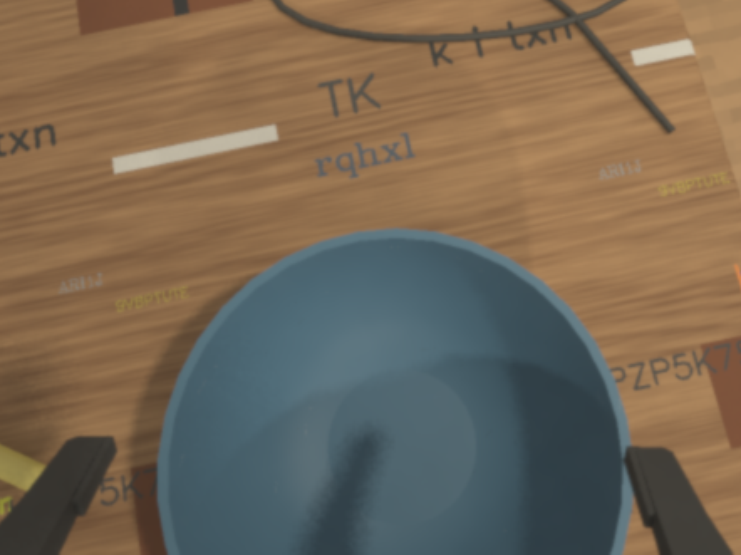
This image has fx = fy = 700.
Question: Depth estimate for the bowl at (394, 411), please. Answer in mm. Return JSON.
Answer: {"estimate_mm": 256}

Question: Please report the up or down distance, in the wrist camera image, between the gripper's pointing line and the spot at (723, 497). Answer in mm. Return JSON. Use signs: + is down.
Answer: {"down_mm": 103}

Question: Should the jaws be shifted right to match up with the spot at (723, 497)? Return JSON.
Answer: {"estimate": true}

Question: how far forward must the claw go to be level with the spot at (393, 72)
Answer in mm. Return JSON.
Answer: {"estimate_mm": 187}

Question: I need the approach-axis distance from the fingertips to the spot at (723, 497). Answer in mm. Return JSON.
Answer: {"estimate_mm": 76}

